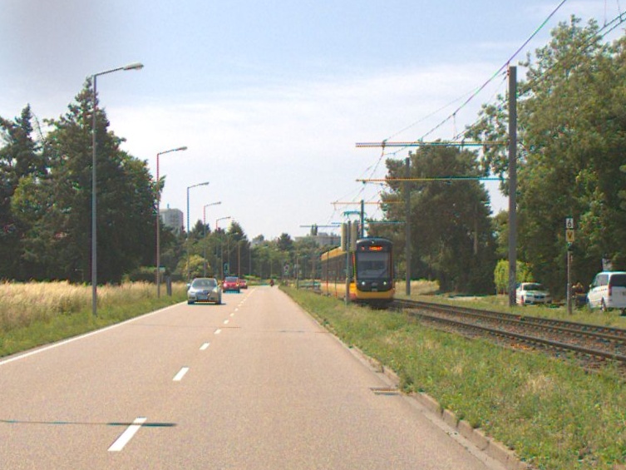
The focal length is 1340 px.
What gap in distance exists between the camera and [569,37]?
80.6 m

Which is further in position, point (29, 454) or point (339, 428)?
point (339, 428)

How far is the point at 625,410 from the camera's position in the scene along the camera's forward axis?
12314mm

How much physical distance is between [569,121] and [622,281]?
1754 cm

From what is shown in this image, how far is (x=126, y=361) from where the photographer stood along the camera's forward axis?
2523 centimetres

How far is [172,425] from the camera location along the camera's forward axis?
565 inches

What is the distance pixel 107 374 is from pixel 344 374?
395 centimetres

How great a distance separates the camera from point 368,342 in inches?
1152

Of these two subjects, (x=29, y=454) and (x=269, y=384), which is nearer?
(x=29, y=454)

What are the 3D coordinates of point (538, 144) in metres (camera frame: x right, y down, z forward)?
(12.78, -4.89, 76.71)

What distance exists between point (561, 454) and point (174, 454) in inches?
138

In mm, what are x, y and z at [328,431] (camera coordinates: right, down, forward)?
(166, 1975, 14096)

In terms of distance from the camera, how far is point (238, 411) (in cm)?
1596

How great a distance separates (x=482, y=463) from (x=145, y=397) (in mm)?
7303

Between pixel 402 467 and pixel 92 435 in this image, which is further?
pixel 92 435

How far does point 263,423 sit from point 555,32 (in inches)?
2687

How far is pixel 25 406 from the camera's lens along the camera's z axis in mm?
16411

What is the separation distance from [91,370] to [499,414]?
11.0m

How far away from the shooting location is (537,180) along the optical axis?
3043 inches

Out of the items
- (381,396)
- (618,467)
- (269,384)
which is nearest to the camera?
(618,467)

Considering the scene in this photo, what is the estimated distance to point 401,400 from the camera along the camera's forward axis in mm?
17633

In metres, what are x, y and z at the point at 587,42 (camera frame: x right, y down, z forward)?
(16.20, -10.84, 79.93)

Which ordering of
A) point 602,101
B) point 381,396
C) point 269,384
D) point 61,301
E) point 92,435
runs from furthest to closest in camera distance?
point 602,101
point 61,301
point 269,384
point 381,396
point 92,435
